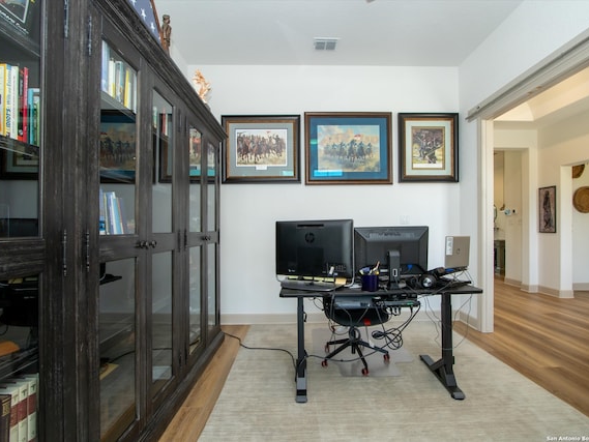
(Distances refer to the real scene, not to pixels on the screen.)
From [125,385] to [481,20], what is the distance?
13.3ft

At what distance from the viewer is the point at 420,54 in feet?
10.3

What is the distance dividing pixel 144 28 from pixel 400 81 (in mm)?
2959

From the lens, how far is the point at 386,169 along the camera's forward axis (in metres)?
3.33

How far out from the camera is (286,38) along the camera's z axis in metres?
2.89

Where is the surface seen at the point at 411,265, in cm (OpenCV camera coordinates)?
(90, 34, 206)

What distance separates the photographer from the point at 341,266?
202 centimetres

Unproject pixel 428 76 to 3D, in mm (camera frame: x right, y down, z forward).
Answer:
(1695, -1832, 3383)

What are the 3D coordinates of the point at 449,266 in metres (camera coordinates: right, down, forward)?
(1.20, 0.35, 2.05)

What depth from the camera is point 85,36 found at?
42.9 inches

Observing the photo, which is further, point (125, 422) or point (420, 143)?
point (420, 143)

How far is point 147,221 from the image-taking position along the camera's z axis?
154 cm

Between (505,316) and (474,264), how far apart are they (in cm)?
111

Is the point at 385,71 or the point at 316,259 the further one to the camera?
the point at 385,71

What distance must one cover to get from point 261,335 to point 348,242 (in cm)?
165

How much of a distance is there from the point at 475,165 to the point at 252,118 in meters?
2.69

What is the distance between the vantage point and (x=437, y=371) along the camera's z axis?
2.11m

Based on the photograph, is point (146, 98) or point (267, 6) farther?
point (267, 6)

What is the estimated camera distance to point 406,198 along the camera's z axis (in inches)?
132

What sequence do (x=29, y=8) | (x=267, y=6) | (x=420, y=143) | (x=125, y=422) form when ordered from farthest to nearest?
(x=420, y=143)
(x=267, y=6)
(x=125, y=422)
(x=29, y=8)

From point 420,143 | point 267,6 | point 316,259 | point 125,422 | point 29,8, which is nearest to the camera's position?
point 29,8

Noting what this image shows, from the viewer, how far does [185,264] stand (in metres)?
2.05

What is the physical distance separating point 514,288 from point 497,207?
232 centimetres
